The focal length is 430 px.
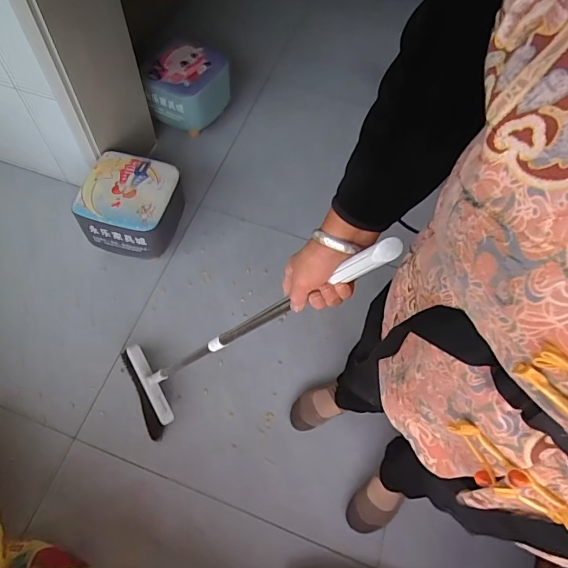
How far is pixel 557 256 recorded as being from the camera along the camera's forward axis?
0.181m

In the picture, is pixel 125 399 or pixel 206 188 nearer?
pixel 125 399

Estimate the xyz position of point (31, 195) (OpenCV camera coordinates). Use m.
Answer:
(-0.857, -0.301, 1.364)

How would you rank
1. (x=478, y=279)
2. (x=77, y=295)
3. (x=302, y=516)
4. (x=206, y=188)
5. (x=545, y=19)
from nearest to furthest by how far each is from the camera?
(x=545, y=19) < (x=478, y=279) < (x=302, y=516) < (x=77, y=295) < (x=206, y=188)

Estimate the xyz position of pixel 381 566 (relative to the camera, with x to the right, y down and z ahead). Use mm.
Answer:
(218, 642, 1034)

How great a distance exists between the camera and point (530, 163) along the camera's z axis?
0.604 ft

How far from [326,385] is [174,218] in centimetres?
69.2

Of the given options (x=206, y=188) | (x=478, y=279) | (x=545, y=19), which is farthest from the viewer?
(x=206, y=188)

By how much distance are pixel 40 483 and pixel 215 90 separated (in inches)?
51.14

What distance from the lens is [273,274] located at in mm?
1358

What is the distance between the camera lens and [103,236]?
45.94 inches

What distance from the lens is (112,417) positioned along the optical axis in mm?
1108

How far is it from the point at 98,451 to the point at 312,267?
0.904 metres

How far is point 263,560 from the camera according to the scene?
1036 mm

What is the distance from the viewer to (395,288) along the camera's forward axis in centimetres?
47.9

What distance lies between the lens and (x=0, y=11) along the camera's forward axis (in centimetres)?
84.7

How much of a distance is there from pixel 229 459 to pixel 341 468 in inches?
11.00

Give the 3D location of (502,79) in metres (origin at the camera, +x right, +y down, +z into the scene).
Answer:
(0.096, -0.091, 0.192)

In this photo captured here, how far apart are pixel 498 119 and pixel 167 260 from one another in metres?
1.199

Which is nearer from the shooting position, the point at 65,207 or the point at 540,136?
the point at 540,136

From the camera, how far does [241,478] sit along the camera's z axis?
108.3 cm

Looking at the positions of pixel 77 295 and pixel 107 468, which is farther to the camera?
pixel 77 295

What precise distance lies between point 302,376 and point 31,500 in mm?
753
